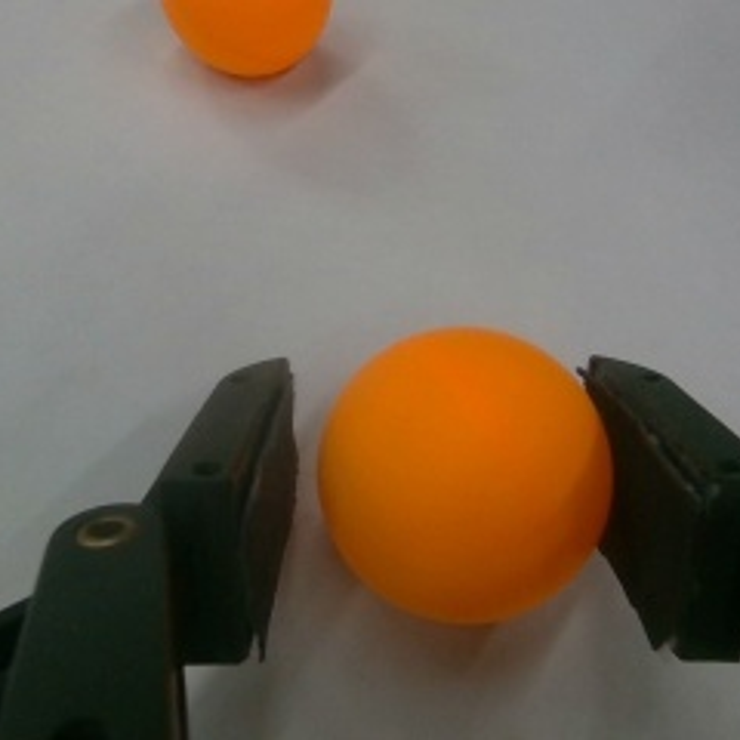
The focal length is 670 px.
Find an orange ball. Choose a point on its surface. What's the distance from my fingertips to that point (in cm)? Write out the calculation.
Where the fingertips would meet: pixel (430, 414), depth ≈ 11.4 cm
Orange ball: pixel (467, 470), depth ≈ 6.7 cm
Ahead = object depth - fingertip depth = 6.7 - 11.4 = -4.7 cm
Right of the fingertips ≈ 0.0 cm
Down from the fingertips ≈ 0.3 cm
Straight-line distance = √(ahead² + right² + down²) = √((-4.7)² + 0.0² + 0.3²) = 4.7 cm
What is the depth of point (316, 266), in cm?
13.7
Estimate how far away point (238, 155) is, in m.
0.15
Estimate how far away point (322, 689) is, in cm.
9.7
